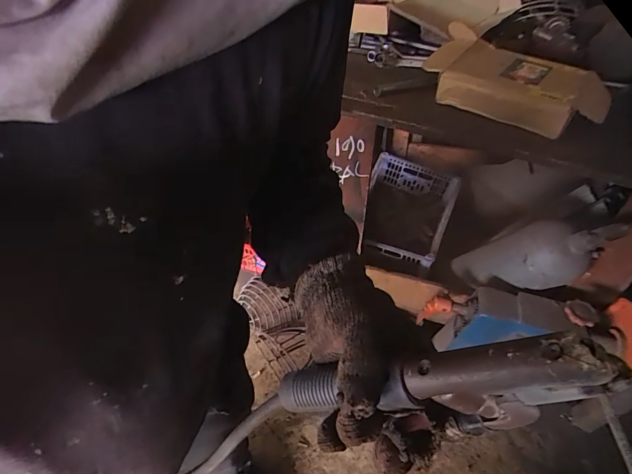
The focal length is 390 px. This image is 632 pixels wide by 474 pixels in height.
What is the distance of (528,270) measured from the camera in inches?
34.60

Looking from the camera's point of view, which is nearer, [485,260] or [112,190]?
[112,190]

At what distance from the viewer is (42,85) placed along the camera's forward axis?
0.380ft

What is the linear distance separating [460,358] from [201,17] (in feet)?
0.69

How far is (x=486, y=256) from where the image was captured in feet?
3.39

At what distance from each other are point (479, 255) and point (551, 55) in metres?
0.53

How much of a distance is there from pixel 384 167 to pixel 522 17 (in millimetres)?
648

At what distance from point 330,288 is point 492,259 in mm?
844

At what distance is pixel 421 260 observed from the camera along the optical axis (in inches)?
46.87

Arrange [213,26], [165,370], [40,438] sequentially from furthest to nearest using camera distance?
[165,370]
[40,438]
[213,26]

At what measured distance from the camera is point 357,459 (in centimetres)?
107.5

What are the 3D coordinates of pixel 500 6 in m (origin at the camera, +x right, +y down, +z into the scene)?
(0.498, -0.620, 1.041)

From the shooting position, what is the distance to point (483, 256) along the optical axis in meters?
1.05

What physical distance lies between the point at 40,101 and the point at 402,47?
3.752ft

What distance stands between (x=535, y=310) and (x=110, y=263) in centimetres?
112.1

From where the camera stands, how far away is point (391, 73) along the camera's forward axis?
41.41 inches

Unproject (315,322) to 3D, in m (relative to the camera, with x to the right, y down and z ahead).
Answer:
(0.000, 0.067, 0.302)

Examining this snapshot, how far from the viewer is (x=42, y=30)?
0.391 ft

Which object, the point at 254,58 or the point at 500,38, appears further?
the point at 500,38

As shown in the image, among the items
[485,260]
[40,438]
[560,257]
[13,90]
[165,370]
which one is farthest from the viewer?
[485,260]

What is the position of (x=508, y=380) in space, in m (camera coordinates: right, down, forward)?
(0.099, 0.074, 0.198)

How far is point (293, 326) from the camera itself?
129.3cm

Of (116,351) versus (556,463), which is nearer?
(116,351)
